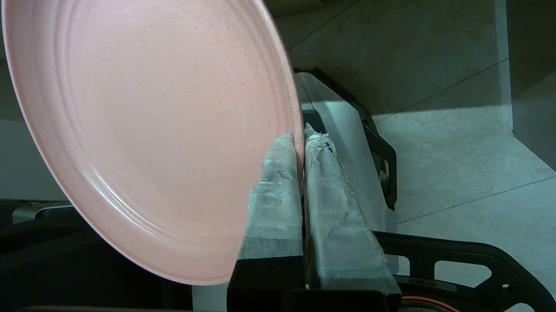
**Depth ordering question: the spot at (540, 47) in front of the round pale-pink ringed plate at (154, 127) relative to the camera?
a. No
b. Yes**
a

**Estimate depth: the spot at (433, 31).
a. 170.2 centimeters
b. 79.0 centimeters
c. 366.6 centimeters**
b

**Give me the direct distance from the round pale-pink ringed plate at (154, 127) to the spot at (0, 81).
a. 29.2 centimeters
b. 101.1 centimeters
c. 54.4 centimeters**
b

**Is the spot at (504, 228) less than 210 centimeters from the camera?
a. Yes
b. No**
a

